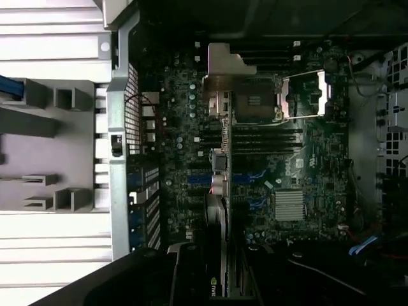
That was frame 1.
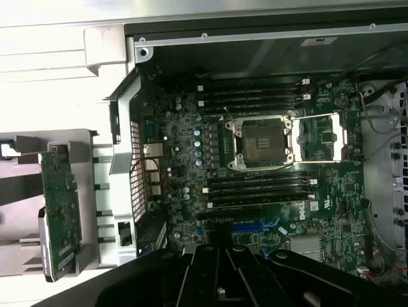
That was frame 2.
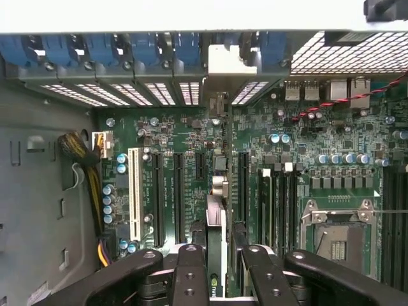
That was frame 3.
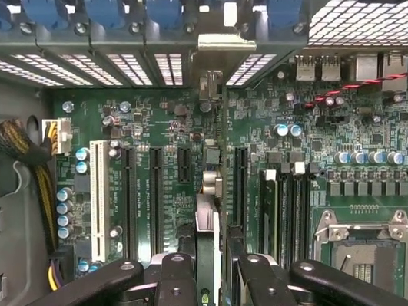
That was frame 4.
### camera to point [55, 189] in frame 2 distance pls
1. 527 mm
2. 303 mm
2

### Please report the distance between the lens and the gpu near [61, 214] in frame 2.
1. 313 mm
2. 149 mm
1

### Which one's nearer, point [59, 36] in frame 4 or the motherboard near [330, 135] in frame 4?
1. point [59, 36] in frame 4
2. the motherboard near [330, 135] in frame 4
1

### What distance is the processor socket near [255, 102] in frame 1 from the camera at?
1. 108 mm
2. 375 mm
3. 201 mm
2

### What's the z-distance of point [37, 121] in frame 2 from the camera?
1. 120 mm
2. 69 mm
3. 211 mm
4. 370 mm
4

